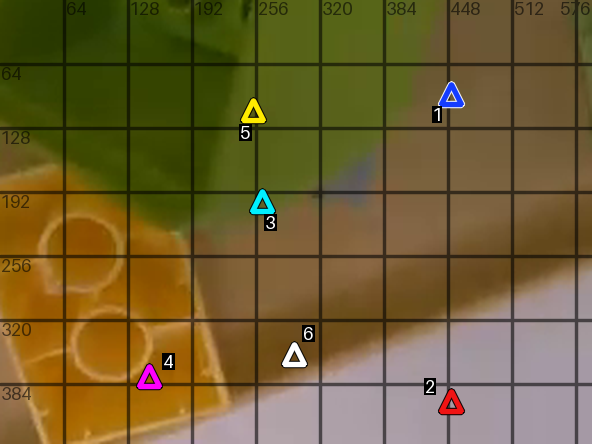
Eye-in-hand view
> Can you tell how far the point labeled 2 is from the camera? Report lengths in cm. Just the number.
18.3
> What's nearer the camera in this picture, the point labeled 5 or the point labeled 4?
point labeled 5
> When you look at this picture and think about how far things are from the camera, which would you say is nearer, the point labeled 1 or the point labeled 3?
point labeled 3
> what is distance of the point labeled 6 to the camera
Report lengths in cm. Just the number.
16.6
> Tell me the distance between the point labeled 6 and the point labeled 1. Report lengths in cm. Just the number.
5.4
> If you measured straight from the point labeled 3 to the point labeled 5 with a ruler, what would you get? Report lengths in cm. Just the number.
1.2
